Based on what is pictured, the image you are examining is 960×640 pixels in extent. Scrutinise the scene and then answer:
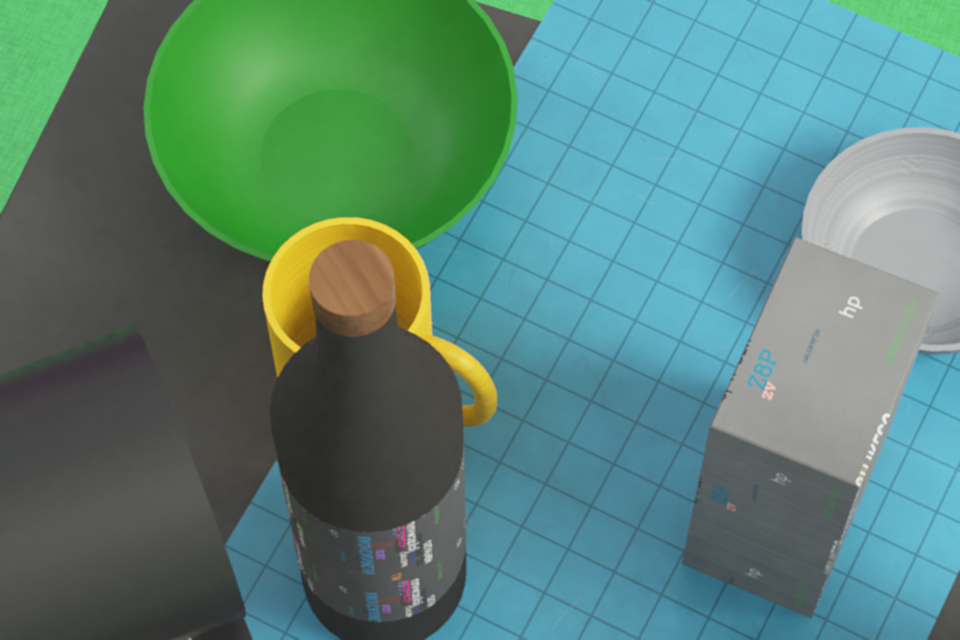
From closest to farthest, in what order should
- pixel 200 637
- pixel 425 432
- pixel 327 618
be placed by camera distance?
1. pixel 200 637
2. pixel 425 432
3. pixel 327 618

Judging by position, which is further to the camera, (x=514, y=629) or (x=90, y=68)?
(x=90, y=68)

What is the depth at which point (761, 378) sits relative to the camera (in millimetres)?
1000

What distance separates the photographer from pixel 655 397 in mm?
1174

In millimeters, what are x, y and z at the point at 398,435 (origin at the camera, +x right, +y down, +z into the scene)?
(-31, 44, 935)

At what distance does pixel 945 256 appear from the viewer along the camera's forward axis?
120.1 centimetres

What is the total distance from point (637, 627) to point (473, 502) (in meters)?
0.097

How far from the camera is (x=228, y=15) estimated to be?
1221 mm

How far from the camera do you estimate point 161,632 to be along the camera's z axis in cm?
82.0

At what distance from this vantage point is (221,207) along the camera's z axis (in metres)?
1.195

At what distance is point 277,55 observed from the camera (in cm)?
124.0

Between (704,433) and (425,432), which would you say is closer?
(425,432)

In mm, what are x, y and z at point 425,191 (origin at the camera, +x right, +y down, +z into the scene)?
(-27, -63, 1215)

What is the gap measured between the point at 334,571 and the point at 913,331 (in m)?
0.261

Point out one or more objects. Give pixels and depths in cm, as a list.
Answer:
- bowl [329,115]: 123.7 cm
- box [804,424]: 99.1 cm

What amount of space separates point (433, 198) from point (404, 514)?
0.269m

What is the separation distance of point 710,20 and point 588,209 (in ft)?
0.420

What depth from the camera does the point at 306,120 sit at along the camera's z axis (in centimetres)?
123.6
